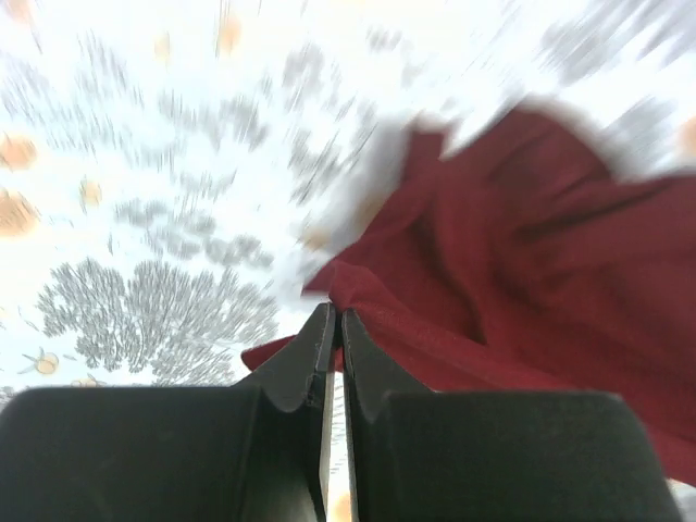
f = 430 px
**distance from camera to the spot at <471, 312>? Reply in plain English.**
The camera depth at the spot at <471, 312> is 31.5 cm.

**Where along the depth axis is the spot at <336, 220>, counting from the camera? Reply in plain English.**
Relative to the camera, the spot at <336, 220> sits at a depth of 30.3 cm.

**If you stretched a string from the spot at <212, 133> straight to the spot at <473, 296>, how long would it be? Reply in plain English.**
As the crow flies, the spot at <212, 133> to the spot at <473, 296> is 21.5 cm.

